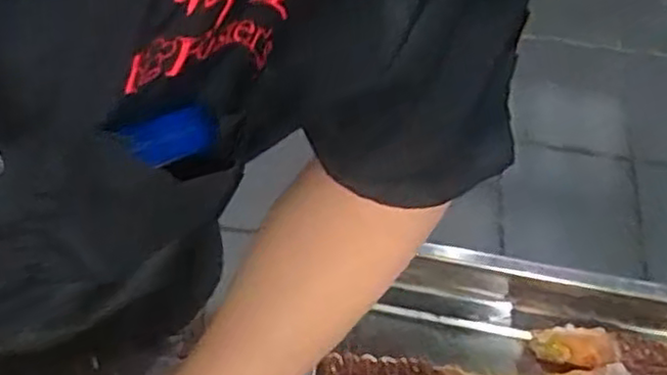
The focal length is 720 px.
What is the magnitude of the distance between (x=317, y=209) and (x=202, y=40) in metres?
0.15

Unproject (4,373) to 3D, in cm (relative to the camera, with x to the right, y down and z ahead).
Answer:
(-27.6, 15.7, 57.3)

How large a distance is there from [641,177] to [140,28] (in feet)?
4.96

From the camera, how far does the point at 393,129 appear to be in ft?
1.05

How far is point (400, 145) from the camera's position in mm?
334

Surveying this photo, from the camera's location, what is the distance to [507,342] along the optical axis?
67.9 centimetres

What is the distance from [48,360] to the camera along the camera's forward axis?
58.9 cm

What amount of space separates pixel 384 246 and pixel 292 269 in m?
0.05

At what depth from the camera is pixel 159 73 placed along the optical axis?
0.27 metres

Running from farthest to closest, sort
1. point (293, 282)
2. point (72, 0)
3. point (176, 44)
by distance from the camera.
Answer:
point (293, 282)
point (176, 44)
point (72, 0)

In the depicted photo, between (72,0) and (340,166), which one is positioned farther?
(340,166)

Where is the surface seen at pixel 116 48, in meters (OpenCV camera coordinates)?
(-0.077, -0.049, 0.246)

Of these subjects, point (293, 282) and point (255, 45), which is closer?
point (255, 45)

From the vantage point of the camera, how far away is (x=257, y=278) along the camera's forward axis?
0.41 metres

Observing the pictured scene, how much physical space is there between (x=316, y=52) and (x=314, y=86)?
1.6 cm

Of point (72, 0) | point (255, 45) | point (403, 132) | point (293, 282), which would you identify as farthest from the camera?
point (293, 282)

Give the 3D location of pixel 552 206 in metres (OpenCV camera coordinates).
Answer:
(0.487, 0.044, 1.719)

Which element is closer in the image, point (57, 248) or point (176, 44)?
point (176, 44)

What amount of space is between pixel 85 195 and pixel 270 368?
0.16 metres

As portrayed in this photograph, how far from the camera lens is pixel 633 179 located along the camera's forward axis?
5.229 feet

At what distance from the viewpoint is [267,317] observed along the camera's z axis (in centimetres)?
40.2

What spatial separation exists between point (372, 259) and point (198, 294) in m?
0.29

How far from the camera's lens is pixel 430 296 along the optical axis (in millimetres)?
706
